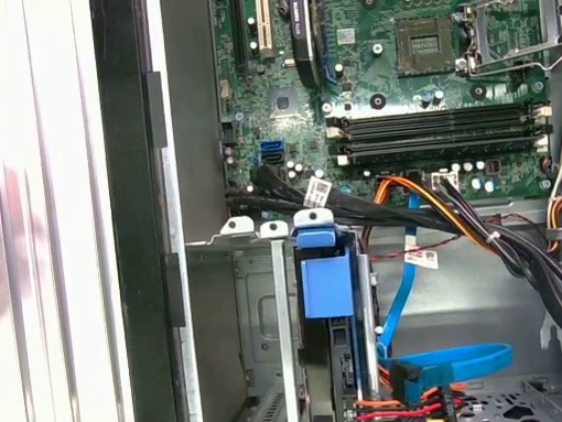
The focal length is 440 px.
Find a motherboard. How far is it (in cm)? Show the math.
Pixel: (352, 93)
Edges: (220, 99), (548, 99)
Apparent span = 548 - 220 = 328 px
Real span ≈ 24.4 cm
Distance = focal length · real span / apparent span = 440 · 24.4 / 328 = 32.7 cm
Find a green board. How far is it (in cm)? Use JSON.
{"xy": [360, 25], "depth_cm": 32.6}
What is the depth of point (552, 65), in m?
0.300
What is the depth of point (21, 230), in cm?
36.2
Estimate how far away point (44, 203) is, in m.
0.360
